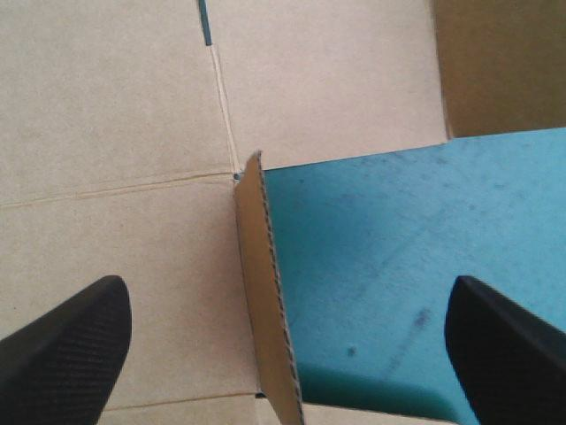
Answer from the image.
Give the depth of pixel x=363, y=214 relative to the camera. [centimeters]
Approximately 21.2 cm.
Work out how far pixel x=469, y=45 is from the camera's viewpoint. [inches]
Pixel x=469, y=45 sits about 7.3 in away.
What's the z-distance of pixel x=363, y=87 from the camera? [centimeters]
Roughly 20.8 cm.
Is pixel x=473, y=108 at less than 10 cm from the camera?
no
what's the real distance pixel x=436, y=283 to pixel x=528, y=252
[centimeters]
4.6 cm or so.
